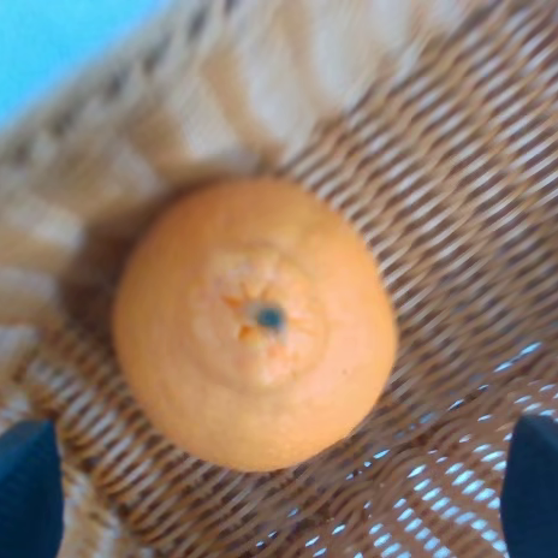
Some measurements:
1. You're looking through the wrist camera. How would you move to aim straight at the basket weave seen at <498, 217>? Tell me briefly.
0.079 metres to the right and 0.001 metres up, roughly.
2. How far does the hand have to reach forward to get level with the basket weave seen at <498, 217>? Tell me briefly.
Roughly 0.142 metres.
